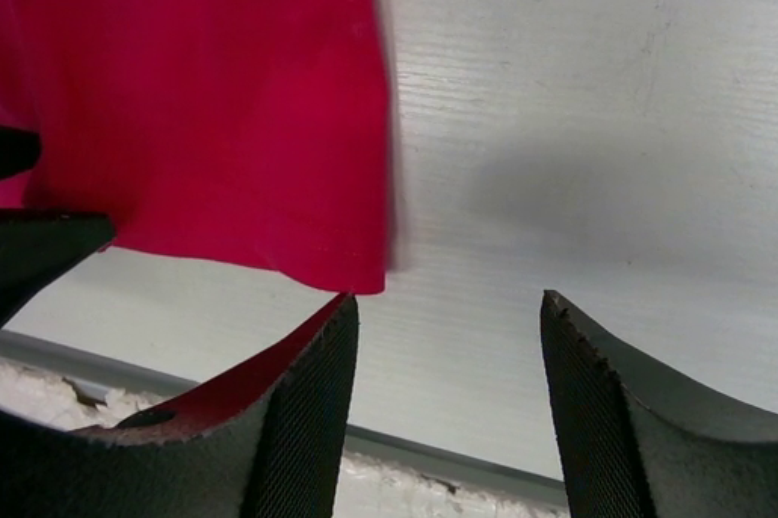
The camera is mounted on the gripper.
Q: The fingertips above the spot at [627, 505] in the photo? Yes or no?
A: yes
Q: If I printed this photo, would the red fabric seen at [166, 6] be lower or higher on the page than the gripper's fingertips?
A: higher
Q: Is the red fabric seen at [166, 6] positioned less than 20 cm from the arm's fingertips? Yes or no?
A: yes
